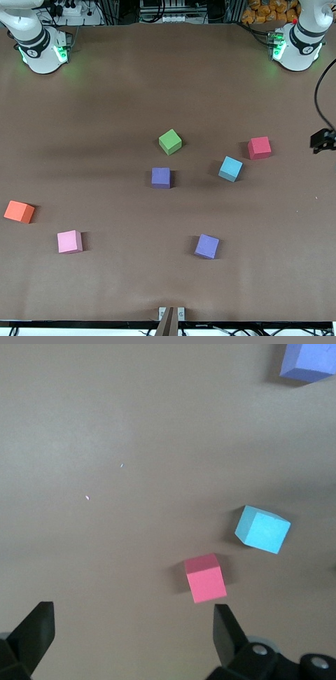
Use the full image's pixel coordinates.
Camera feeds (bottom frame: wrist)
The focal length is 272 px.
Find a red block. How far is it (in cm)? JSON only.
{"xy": [206, 578], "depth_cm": 48.1}
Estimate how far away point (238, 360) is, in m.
0.441
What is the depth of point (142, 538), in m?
0.528
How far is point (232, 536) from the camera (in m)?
0.520
